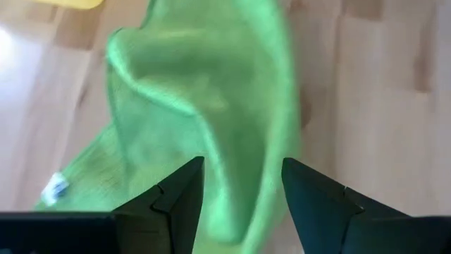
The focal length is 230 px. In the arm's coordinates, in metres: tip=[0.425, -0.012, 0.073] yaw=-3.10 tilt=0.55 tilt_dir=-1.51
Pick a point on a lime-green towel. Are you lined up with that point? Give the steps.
Lime-green towel: pixel (204, 106)
Spot straight below the gripper: (242, 171)
Gap right in the picture ≈ -0.029 m
Gap up in the picture ≈ 0.051 m
Picture right, in the arm's axes = (cos(yaw), sin(yaw)) = (cos(-3.10), sin(-3.10)) = (-0.999, -0.042)
Picture up, in the arm's axes = (-sin(yaw), cos(yaw)) = (0.042, -0.999)
Move = gap right * picture right + gap up * picture up = -0.029 * (-0.999, -0.042) + 0.051 * (0.042, -0.999) = (0.031, -0.050) m
Goal = tip + move = (0.425, -0.012) + (0.031, -0.050) = (0.456, -0.062) m
Length of the move = sqrt(0.031^2 + (-0.050)^2) = 0.059 m
Lined up (within 0.02 m)? 0.059 >= 0.02, so no
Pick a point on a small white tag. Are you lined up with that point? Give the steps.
Small white tag: pixel (54, 190)
Spot straight below the gripper: (242, 171)
Gap right in the picture ≈ -0.156 m
Gap up in the picture ≈ -0.015 m
Picture right, in the arm's axes = (cos(yaw), sin(yaw)) = (cos(-3.10), sin(-3.10)) = (-0.999, -0.042)
Picture up, in the arm's axes = (-sin(yaw), cos(yaw)) = (0.042, -0.999)
Move = gap right * picture right + gap up * picture up = -0.156 * (-0.999, -0.042) + (-0.015) * (0.042, -0.999) = (0.155, 0.022) m
Goal = tip + move = (0.425, -0.012) + (0.155, 0.022) = (0.580, 0.010) m
Length of the move = sqrt(0.155^2 + 0.022^2) = 0.157 m
Lined up (within 0.02 m)? 0.157 >= 0.02, so no
